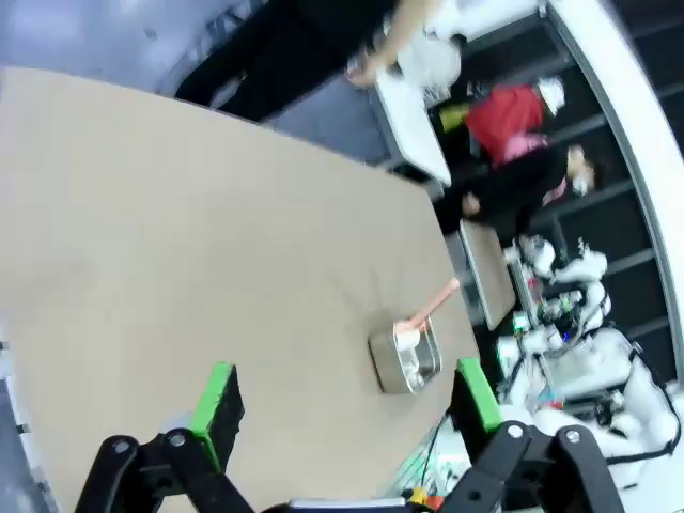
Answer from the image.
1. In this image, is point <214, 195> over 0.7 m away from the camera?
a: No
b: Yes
a
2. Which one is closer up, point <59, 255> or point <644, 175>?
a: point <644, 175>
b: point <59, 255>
b
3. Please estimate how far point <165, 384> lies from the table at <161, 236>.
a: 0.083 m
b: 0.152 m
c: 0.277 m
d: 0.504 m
b
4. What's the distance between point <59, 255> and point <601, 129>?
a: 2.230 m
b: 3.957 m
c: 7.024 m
b
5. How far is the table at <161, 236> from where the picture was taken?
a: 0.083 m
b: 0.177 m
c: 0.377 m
c
